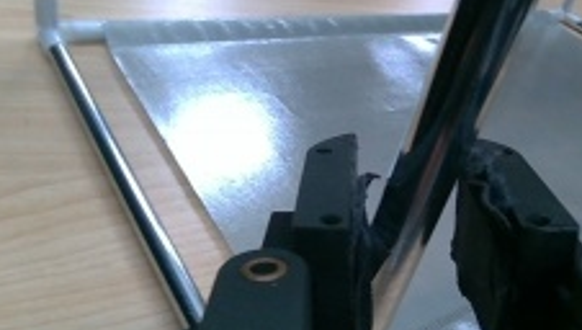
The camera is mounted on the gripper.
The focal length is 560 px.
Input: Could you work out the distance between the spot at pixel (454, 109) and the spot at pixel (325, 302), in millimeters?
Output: Approximately 34 mm
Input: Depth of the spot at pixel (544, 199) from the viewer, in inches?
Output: Approximately 3.2 in
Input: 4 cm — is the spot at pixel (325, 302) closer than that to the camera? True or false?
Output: False
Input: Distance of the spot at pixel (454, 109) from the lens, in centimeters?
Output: Approximately 8.2 cm
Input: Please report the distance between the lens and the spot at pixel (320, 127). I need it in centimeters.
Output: Approximately 29.9 cm
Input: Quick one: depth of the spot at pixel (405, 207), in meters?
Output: Approximately 0.091 m
